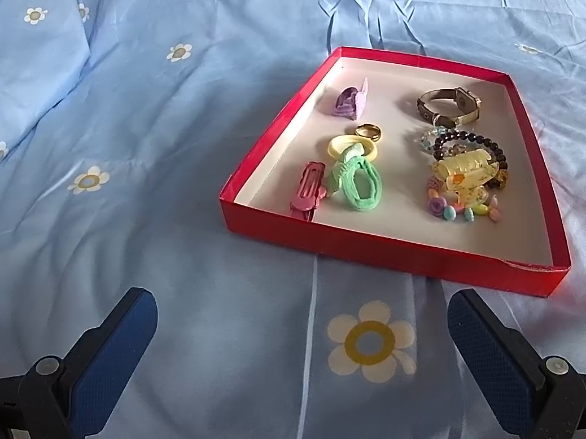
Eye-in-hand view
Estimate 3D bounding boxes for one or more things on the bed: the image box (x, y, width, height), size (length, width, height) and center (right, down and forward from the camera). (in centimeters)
- red box lid: [220, 47, 351, 249], [21.0, 10.3, 3.2], [7.3, -1.3, 20.8] cm

